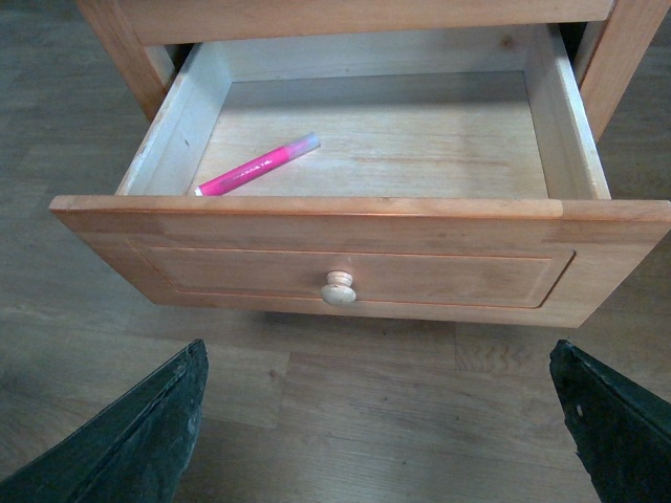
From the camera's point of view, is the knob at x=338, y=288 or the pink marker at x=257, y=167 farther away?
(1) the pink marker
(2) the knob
(1)
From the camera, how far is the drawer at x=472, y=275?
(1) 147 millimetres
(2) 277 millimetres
(2)
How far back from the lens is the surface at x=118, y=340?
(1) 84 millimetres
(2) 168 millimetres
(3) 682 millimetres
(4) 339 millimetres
(3)
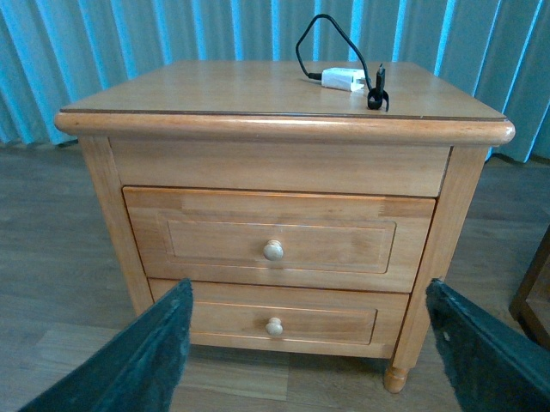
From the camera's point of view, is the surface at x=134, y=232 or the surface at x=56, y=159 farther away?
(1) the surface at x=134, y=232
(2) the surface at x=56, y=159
(2)
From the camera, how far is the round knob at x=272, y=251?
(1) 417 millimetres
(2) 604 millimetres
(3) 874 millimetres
(1)
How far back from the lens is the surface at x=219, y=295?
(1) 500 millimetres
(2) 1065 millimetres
(1)
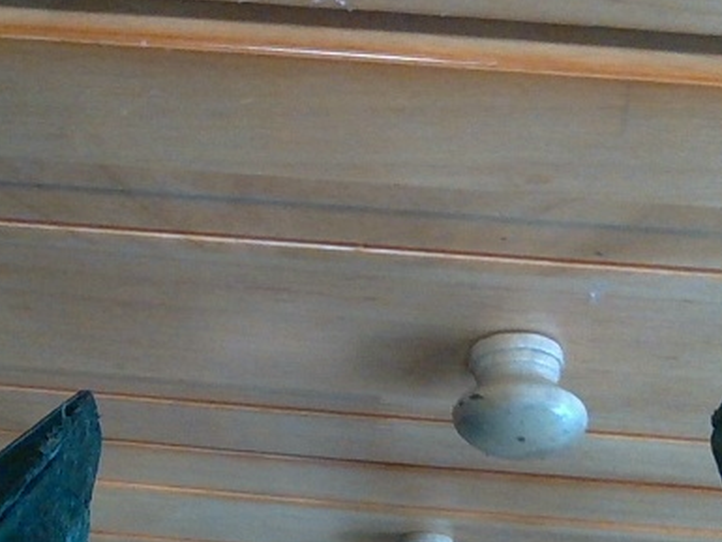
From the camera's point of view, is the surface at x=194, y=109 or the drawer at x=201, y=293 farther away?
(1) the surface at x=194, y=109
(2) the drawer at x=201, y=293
(2)
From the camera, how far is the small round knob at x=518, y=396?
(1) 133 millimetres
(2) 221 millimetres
(1)
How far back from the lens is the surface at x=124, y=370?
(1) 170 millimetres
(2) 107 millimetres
(1)
